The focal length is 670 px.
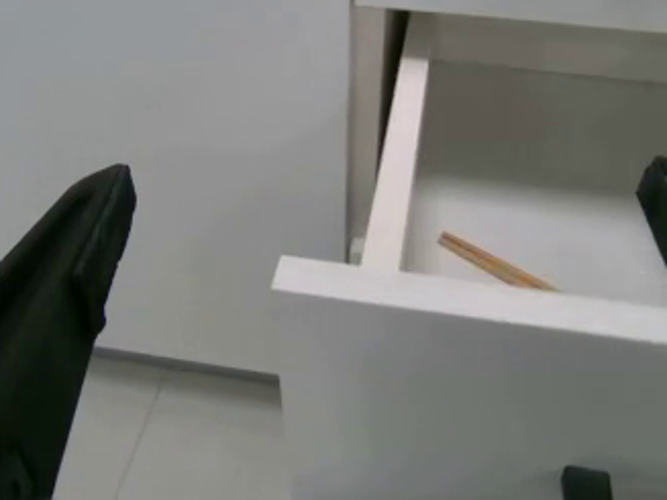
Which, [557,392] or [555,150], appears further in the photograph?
[555,150]

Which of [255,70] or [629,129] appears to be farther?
[629,129]

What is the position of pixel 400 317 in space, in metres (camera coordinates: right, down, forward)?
(0.026, 0.026, 0.256)

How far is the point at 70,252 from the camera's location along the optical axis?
10.2 cm

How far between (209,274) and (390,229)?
294 mm

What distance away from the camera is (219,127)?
465 mm

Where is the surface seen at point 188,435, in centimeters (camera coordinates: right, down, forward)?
(-15.4, 19.8, 71.3)

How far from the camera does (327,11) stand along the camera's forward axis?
1.278 ft

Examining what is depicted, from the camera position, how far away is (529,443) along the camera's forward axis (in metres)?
0.305

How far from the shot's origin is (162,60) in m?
0.433

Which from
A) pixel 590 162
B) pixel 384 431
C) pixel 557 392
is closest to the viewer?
pixel 557 392

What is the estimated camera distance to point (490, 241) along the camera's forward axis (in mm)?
495

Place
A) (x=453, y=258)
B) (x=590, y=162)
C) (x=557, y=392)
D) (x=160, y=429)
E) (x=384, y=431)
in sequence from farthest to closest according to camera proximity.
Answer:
(x=160, y=429) → (x=590, y=162) → (x=453, y=258) → (x=384, y=431) → (x=557, y=392)

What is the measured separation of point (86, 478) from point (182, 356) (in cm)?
16.5

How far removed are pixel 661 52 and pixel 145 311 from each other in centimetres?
54.2

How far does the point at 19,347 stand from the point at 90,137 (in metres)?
0.440

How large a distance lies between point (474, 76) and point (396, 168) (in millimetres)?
318

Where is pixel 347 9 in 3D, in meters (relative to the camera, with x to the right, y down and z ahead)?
(0.009, -0.142, 0.386)

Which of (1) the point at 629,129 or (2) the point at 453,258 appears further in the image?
(1) the point at 629,129

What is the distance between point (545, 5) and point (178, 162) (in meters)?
0.278

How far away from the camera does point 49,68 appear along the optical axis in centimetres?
45.3

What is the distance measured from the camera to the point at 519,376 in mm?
272

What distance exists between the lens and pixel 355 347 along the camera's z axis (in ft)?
0.900
